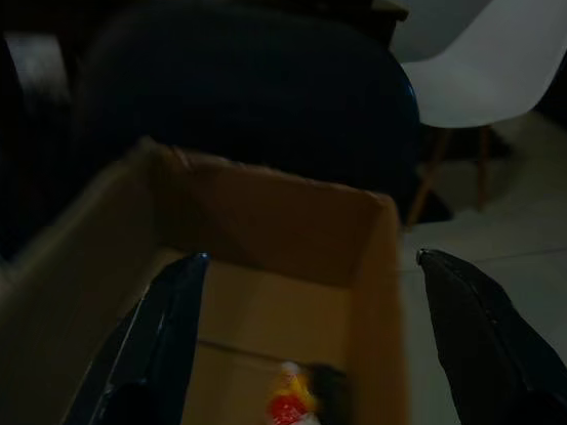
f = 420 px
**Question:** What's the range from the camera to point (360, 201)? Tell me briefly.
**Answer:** About 48.8cm from the camera.

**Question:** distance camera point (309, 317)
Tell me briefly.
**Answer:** 52.4cm or so.

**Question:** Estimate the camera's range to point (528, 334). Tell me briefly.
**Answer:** Around 7.4cm.

